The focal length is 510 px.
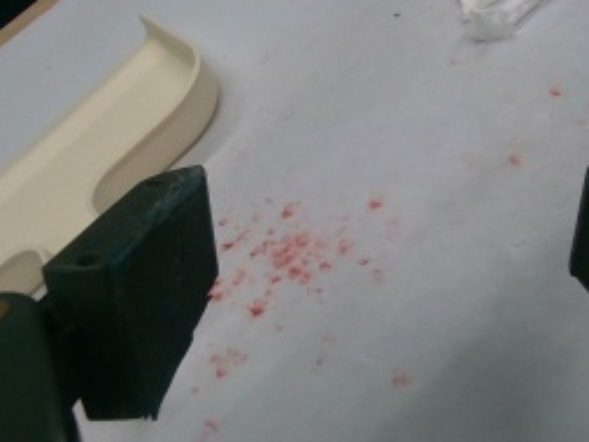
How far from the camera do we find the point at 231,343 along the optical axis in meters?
0.161

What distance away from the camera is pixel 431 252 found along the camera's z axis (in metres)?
0.145

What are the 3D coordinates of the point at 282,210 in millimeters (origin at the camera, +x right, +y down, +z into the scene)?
(-4, -4, 181)

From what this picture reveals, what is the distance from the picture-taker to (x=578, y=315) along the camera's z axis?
0.117 m

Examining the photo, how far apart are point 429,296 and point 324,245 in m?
0.041

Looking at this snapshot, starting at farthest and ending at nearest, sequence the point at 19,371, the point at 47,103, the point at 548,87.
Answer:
the point at 47,103 > the point at 548,87 > the point at 19,371

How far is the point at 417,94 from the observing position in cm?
18.2

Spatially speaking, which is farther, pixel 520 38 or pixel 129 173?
pixel 129 173

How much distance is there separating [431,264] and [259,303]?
5.6 centimetres

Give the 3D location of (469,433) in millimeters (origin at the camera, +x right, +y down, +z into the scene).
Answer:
(42, 51, 115)

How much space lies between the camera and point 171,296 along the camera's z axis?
9.3 cm

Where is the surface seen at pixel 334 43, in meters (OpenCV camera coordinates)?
(0.018, -0.078, 0.222)

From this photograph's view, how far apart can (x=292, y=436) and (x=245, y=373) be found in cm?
2.5

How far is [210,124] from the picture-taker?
0.228 meters

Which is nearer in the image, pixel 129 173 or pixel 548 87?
pixel 548 87

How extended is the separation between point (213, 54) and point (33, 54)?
0.163 meters

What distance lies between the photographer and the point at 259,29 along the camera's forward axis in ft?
0.833

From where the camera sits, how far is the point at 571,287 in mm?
121

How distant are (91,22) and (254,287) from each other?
258 mm

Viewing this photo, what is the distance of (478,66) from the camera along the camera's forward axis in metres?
0.176

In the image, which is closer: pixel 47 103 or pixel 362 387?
pixel 362 387

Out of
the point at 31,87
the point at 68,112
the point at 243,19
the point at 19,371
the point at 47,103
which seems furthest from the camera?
the point at 31,87

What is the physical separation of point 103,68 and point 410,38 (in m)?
0.184
